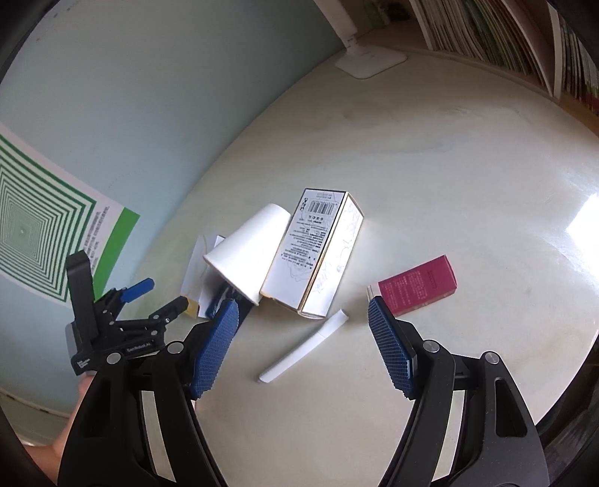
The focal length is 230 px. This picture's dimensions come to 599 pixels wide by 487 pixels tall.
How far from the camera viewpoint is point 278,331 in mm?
233

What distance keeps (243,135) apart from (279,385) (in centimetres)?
48.5

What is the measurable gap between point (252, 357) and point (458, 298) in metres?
0.221

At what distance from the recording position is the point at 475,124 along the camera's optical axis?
187 millimetres

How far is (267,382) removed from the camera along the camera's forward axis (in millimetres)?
215

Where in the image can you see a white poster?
(45, 232)

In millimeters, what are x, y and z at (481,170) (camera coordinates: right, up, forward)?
(183, 75, 172)

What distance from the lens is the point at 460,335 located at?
140mm

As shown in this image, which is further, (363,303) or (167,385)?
(363,303)

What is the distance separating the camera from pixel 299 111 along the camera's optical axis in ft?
1.256

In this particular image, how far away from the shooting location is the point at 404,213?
0.681 feet

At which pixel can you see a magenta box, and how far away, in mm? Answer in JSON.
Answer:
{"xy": [419, 285], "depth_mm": 149}

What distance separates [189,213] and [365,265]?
40.3 centimetres

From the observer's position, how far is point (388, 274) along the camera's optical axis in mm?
195

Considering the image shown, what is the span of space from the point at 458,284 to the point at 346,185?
0.163 meters

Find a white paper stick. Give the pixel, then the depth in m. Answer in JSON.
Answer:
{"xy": [303, 348], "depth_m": 0.203}

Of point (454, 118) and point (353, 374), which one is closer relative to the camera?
point (353, 374)

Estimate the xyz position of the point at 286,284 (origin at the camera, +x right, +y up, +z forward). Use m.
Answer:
(-0.013, -0.033, 0.187)

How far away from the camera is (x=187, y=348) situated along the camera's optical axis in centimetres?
7.2

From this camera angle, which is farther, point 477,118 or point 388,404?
point 477,118
